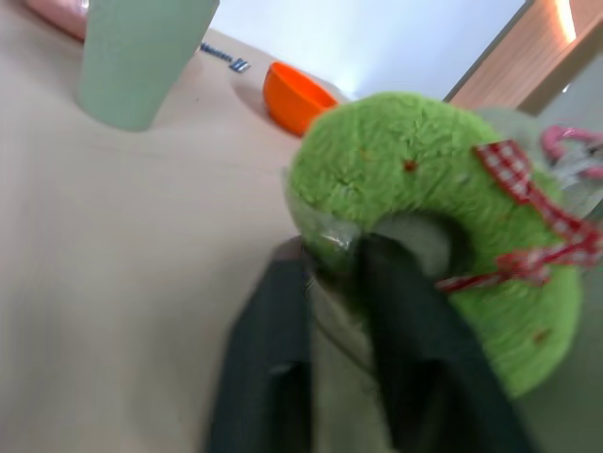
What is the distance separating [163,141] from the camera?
0.281m

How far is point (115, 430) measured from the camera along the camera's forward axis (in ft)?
0.410

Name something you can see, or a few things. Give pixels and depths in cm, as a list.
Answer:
- green plush keychain (425, 190): 9.4 cm

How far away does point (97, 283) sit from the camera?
0.162m

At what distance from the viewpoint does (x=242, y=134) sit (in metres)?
0.374

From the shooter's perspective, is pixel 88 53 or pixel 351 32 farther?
pixel 351 32

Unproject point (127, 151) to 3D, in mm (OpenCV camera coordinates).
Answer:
(-115, -50, 246)

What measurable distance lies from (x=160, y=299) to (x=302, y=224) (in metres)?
0.108

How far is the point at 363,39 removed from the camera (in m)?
0.824

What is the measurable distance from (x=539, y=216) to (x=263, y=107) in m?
0.426

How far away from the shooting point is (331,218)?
94mm

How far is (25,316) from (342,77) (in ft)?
2.811

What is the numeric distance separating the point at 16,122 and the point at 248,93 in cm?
30.5

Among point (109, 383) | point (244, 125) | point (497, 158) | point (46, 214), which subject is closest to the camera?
point (497, 158)

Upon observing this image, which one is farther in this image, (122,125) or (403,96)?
(122,125)

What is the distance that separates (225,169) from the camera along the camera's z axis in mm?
302

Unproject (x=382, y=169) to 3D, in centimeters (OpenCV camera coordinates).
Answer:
(2.0, -1.4, 9.2)

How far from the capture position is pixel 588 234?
0.289 feet
